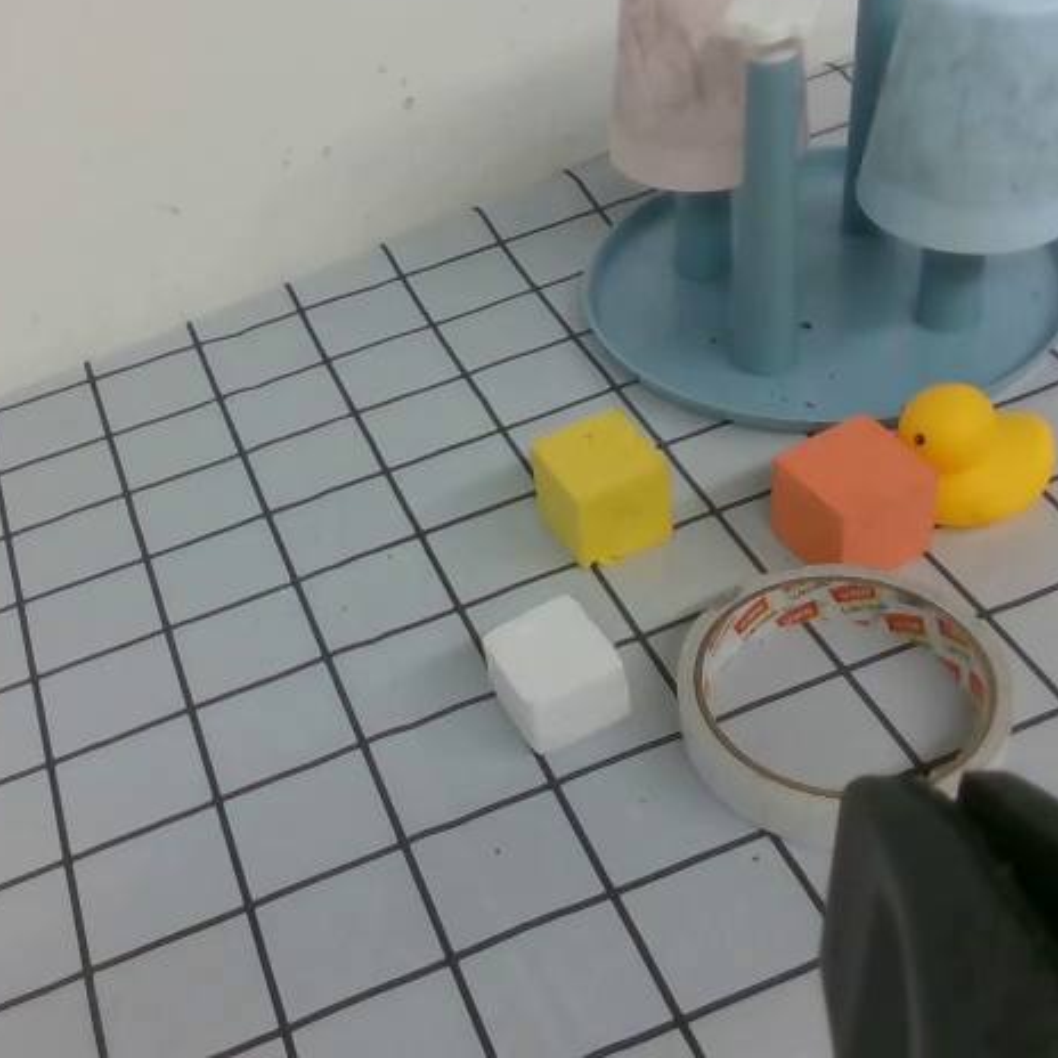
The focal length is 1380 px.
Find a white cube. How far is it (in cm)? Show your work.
Pixel: (555, 669)
Edges: (527, 614), (587, 735)
Size in pixels = √((587 - 527)² + (735 - 614)²) = 135 px
True size ≈ 4.1 cm
Distance = focal length · true size / size in pixels = 1380 · 4.1 / 135 = 41.9 cm
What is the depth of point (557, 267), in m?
0.619
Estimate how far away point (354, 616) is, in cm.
47.8
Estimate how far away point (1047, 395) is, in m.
0.508
